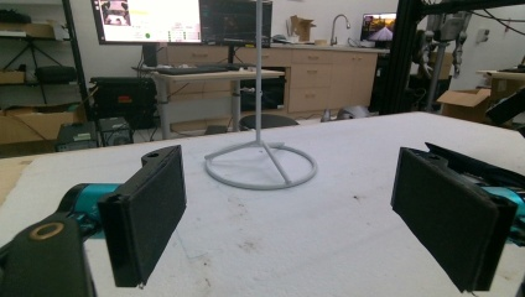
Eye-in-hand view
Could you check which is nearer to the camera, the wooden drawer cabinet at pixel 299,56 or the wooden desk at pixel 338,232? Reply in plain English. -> The wooden desk is closer.
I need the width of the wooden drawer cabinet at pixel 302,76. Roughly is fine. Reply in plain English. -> 23 cm wide.
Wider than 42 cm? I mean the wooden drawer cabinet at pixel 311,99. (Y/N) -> N
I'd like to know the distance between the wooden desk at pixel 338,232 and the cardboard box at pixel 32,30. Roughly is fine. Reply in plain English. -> About 308 cm.
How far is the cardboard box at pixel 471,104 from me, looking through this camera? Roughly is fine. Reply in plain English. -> Approximately 156 cm.
